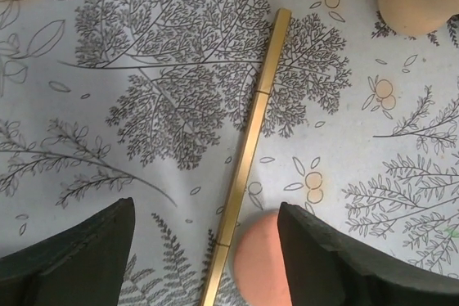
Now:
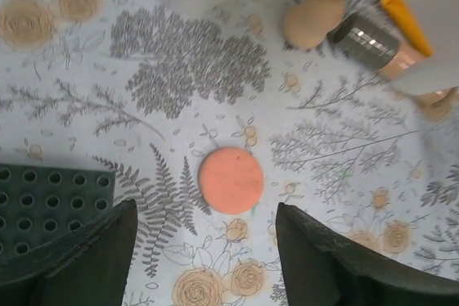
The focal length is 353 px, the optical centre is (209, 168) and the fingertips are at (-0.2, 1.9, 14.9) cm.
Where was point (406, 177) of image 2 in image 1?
out of view
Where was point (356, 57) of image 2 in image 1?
out of view
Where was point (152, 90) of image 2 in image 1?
[153, 122]
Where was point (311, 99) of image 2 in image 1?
[412, 119]
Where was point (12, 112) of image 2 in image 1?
out of view
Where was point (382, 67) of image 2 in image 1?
out of view
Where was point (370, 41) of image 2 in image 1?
out of view
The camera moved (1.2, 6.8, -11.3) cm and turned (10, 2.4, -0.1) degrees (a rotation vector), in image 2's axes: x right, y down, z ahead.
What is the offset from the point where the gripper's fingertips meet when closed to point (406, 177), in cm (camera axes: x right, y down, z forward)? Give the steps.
Match in image 1: out of view, so can't triangulate
Estimated depth ≈ 32.6 cm
Right of the camera = (x - centre x) × depth / focal length = (406 - 209) × 32.6 / 353 = 18.2 cm
Down from the camera = (y - centre y) × depth / focal length = (177 - 168) × 32.6 / 353 = 0.8 cm
Offset = (right, down, depth) - fingertips = (18.2, 0.8, 32.6) - (-0.2, 1.9, 14.9) = (18.4, -1.1, 17.7) cm
Would closing now pinch that exact spot? no
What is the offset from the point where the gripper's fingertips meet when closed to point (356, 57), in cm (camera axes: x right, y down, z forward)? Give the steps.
Match in image 1: out of view, so can't triangulate
Estimated depth ≈ 31.2 cm
Right of the camera = (x - centre x) × depth / focal length = (356 - 209) × 31.2 / 353 = 13.0 cm
Down from the camera = (y - centre y) × depth / focal length = (57 - 168) × 31.2 / 353 = -9.8 cm
Offset = (right, down, depth) - fingertips = (13.0, -9.8, 31.2) - (-0.2, 1.9, 14.9) = (13.2, -11.7, 16.3) cm
Would closing now pinch that exact spot? no
